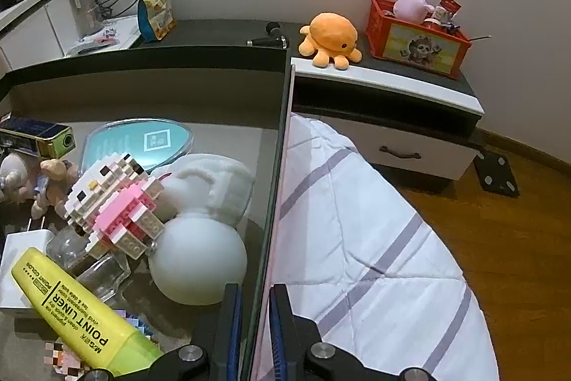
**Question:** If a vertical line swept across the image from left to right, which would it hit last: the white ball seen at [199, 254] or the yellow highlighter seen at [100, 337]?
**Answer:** The white ball.

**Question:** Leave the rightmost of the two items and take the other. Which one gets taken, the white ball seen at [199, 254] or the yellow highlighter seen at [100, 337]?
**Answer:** The yellow highlighter.

